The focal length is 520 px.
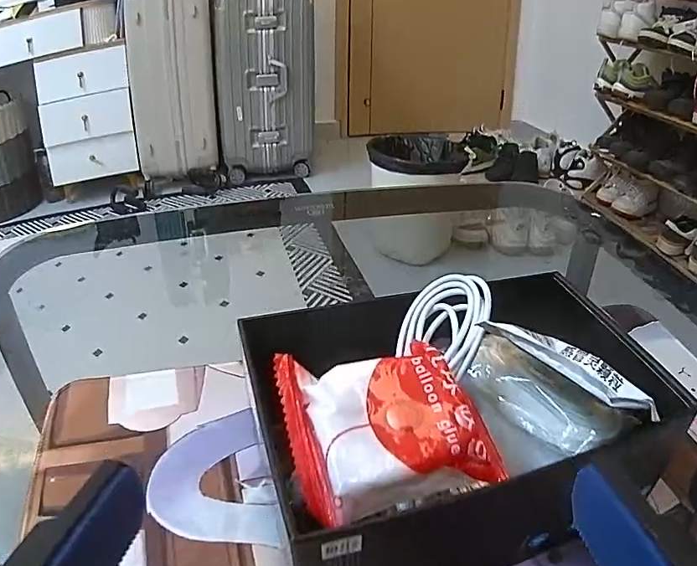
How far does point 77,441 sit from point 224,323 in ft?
0.468

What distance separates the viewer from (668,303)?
39.8cm

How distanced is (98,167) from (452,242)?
1.589m

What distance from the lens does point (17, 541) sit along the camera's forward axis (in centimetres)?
19.0

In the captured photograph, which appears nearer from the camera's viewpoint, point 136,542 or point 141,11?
point 136,542

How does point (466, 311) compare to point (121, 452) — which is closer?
point (466, 311)

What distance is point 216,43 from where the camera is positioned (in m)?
1.586

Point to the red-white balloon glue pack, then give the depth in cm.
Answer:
(405, 429), 15.4 cm

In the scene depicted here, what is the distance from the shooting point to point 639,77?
1422 mm

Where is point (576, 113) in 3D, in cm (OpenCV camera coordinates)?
(101.2, -77.3, 205.7)

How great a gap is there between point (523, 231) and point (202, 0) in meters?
1.458

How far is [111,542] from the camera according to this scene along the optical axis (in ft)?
0.266

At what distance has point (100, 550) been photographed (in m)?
0.077

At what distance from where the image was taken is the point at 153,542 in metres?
0.200

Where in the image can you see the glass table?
[162,303]

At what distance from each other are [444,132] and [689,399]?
2492 mm

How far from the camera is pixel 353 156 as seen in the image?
83.44 inches

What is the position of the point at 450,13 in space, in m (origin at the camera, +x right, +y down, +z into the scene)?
(0.474, -1.290, 2.182)

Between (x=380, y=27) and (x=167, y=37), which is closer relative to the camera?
(x=167, y=37)
